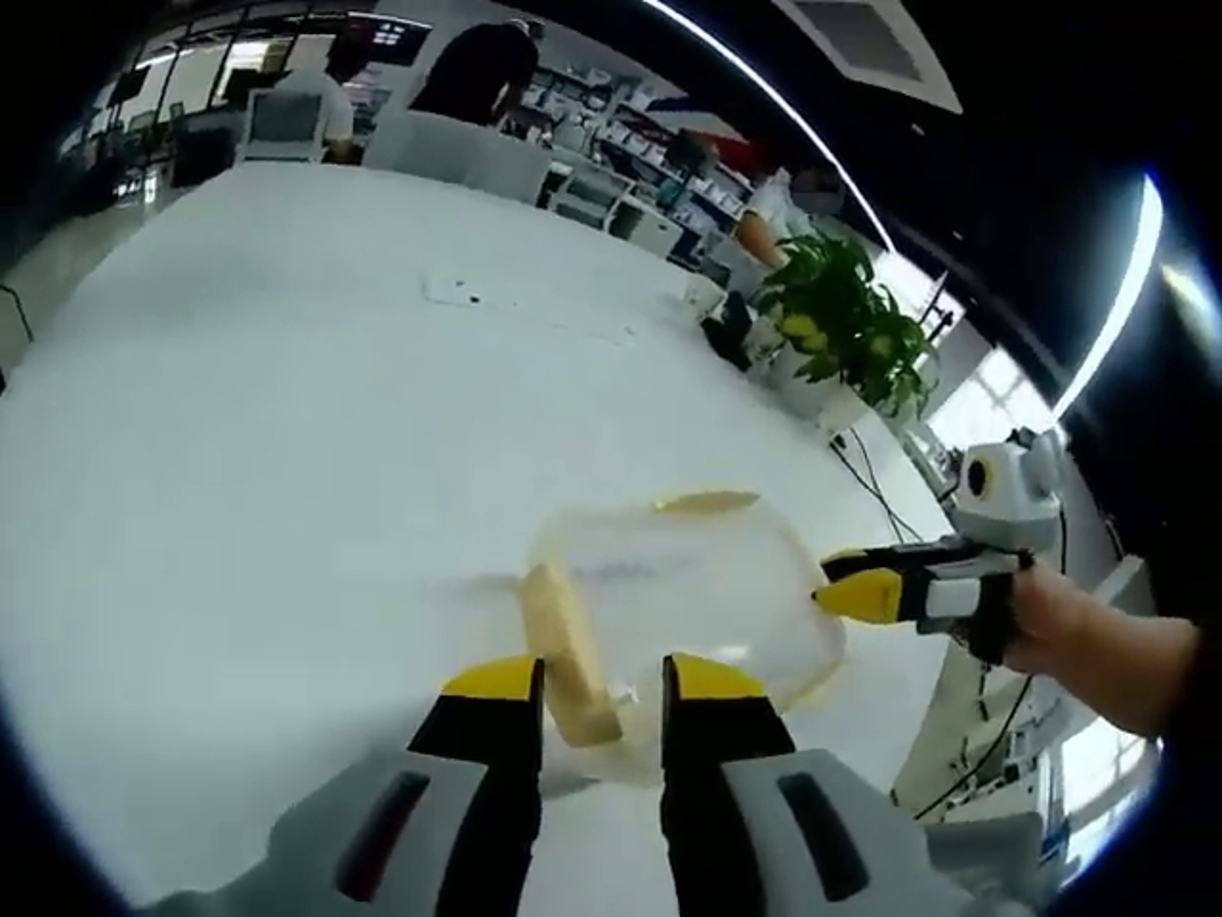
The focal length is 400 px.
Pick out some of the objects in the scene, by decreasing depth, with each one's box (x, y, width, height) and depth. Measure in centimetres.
- gray office chair: [626, 212, 58, 46], 283.0 cm
- gray office chair: [548, 162, 88, 69], 247.3 cm
- gray office chair: [468, 128, 86, 78], 75.1 cm
- green potted plant: [756, 235, 178, 181], 54.5 cm

